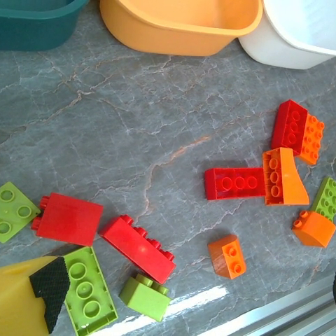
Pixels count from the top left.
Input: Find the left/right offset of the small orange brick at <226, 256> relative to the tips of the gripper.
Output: Centering the tool tip on the small orange brick at <226, 256> calls for a sideways translation of 0.9 inches right.
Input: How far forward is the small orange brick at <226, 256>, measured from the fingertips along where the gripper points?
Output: The forward distance from the fingertips along the gripper's pointing direction to the small orange brick at <226, 256> is 5.0 inches.
